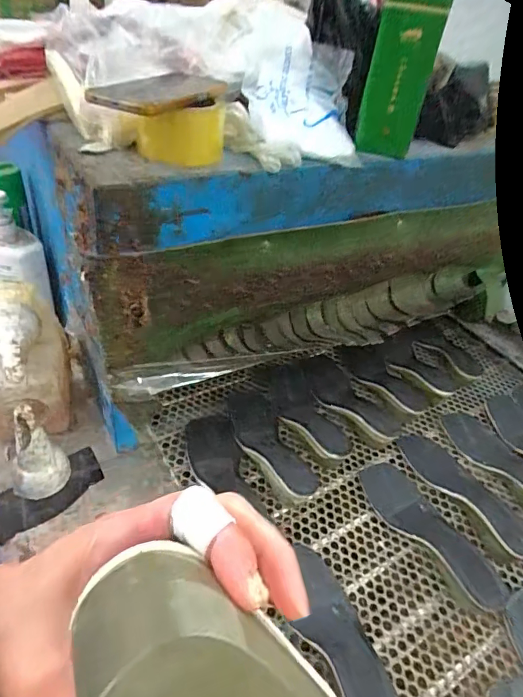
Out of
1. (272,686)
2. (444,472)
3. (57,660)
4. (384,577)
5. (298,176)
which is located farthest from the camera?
(444,472)

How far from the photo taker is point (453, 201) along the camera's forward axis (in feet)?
2.25

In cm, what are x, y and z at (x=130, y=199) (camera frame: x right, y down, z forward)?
(-12.7, -14.5, 43.4)

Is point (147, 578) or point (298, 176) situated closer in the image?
point (147, 578)

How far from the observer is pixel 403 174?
1.961 ft

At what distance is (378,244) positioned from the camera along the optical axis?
66.4 cm

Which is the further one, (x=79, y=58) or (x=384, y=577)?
(x=384, y=577)

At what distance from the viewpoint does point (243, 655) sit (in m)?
0.13

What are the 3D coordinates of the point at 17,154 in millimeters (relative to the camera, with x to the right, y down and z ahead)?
(-384, -306, 701)

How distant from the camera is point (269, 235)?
54.4cm

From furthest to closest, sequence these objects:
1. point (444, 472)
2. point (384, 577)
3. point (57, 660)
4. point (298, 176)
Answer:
point (444, 472), point (384, 577), point (298, 176), point (57, 660)

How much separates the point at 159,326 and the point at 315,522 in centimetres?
35.5

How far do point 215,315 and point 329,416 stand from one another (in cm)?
32.2

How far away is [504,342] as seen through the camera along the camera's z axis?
1008mm

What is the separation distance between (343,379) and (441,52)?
0.56 m

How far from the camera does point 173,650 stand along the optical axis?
0.12 m

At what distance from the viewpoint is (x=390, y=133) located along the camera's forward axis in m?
0.58

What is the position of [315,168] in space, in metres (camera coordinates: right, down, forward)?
(0.063, -0.213, 0.529)

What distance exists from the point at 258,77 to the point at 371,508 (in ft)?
2.01

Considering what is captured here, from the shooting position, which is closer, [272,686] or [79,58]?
[272,686]

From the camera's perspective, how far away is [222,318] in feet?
1.95

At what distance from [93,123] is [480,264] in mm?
780

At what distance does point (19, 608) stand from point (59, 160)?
1.538 feet
